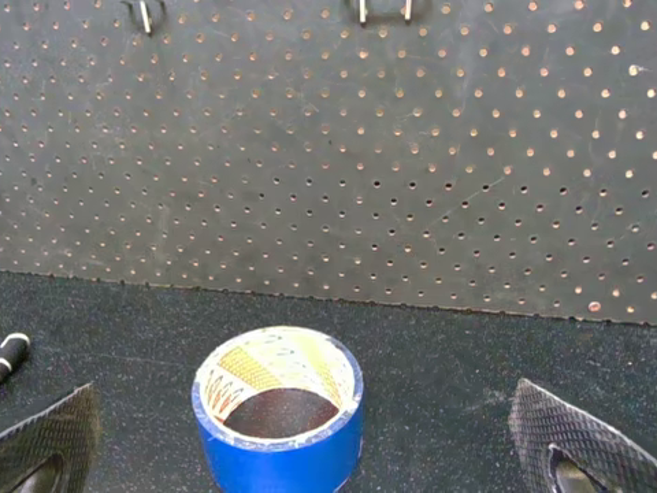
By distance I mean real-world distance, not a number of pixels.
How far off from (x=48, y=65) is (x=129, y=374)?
25.0cm

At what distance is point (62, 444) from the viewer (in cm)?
7.9

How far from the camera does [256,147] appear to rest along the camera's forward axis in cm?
34.3

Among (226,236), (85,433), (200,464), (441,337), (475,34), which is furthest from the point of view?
(226,236)

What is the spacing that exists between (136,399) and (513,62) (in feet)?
1.09

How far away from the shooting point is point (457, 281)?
0.36 m

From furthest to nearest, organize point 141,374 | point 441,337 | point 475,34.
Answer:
point 441,337 → point 141,374 → point 475,34

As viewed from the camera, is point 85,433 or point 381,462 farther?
point 381,462

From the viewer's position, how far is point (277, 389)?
0.986 feet

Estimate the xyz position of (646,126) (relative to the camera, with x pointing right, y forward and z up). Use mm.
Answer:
(204, 298, 77)

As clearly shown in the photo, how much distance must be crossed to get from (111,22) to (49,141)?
11.8 cm

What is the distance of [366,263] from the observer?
1.210 feet

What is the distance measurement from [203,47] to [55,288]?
0.865ft

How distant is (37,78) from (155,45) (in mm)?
110

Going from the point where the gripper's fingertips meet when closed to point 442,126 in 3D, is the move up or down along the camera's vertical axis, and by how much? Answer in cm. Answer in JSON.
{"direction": "up", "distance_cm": 11.5}

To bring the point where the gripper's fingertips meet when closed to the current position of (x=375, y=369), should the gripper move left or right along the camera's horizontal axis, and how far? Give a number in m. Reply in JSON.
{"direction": "right", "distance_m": 0.038}

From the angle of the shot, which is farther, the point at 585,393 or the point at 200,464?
the point at 585,393

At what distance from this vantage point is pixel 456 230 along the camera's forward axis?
346mm

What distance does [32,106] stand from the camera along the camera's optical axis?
35.8 cm

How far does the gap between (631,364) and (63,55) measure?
0.47 meters

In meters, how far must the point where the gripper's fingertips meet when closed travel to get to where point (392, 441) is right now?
0.19

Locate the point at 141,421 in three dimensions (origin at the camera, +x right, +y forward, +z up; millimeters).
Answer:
(-120, 279, -112)

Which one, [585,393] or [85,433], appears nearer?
[85,433]

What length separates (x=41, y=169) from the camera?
0.38 metres

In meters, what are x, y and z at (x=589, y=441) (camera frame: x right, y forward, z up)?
(0.043, 0.076, -0.032)

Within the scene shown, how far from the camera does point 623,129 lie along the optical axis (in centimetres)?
30.1

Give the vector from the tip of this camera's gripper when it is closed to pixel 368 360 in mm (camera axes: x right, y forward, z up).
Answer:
(33, 225, -51)
